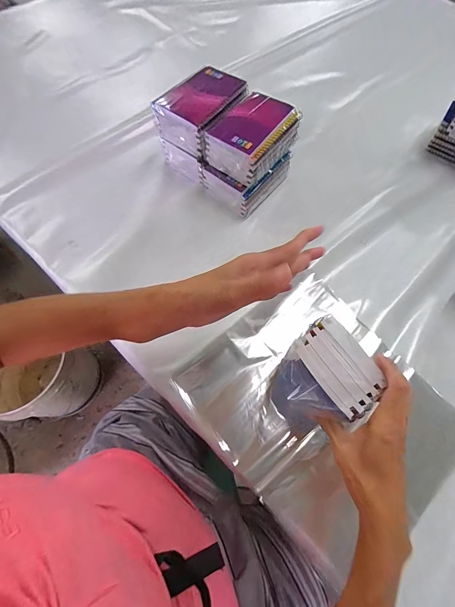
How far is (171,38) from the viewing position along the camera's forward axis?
2.455 ft

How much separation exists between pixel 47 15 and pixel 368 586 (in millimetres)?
1240

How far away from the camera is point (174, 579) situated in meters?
0.35

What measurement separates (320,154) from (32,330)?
602 millimetres

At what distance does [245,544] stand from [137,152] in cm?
67.4

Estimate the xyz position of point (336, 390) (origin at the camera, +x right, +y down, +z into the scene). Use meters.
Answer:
(0.108, 0.083, 0.289)

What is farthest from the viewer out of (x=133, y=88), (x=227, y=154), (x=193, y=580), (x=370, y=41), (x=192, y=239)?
(x=370, y=41)

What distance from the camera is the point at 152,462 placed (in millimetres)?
507

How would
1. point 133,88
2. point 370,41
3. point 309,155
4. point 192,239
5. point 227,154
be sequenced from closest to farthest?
point 227,154 → point 192,239 → point 309,155 → point 133,88 → point 370,41

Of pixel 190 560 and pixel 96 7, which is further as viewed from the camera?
pixel 96 7

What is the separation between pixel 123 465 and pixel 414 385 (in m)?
0.42

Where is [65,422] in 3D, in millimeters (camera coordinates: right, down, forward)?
(-557, 419, 1199)

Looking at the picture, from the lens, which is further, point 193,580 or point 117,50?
point 117,50

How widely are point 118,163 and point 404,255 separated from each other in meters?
0.53

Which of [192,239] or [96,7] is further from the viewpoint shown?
[96,7]

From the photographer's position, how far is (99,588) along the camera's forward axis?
9.32 inches

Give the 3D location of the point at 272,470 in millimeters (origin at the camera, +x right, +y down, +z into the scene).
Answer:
(60, 204, 384)

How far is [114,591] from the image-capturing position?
24.5cm

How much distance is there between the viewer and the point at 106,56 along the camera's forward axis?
71.3 centimetres

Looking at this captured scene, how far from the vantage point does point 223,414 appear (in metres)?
0.41

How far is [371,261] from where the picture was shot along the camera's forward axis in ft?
1.51

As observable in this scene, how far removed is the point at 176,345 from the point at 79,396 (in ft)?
2.72

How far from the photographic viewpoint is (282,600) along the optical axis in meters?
0.42
